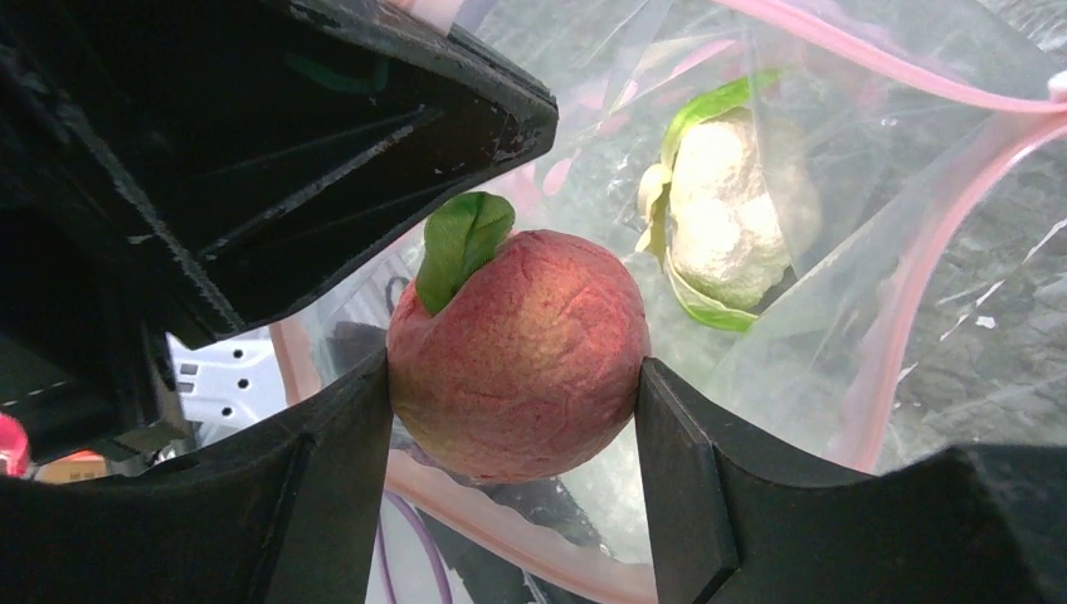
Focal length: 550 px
Can you estimate how wide the peach actually is? Use a full sentence. The real-world width of the peach is close to 6.5 cm.
Tell me the distance from the viewpoint to the peach. Use a full sentence. The depth of the peach is 12.1 cm.
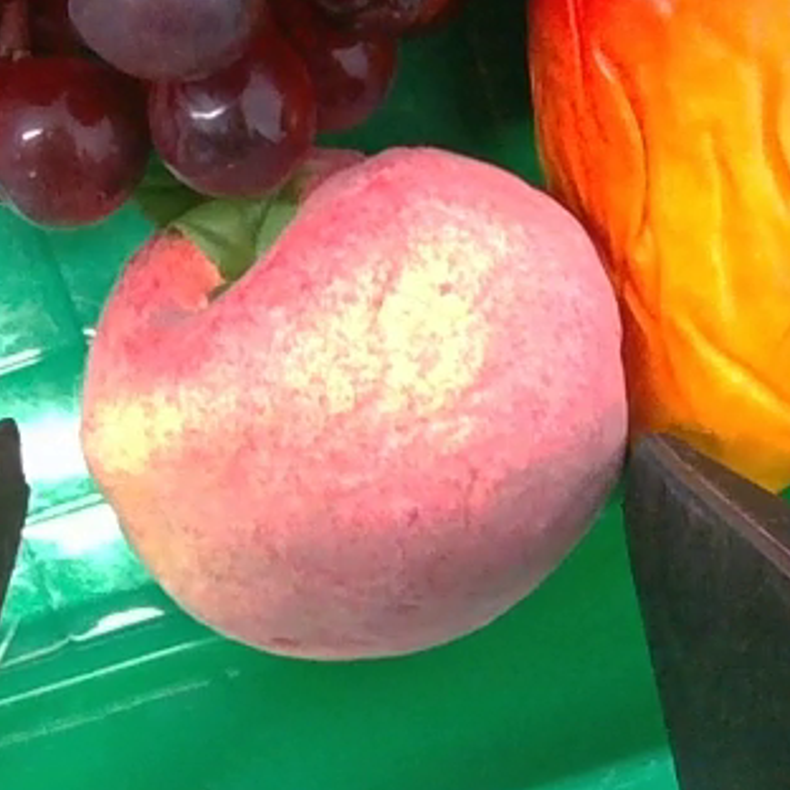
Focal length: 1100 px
Tell me the distance from the viewpoint to the peach near (358, 411). Use a full sentence. The depth of the peach near (358, 411) is 12.6 cm.
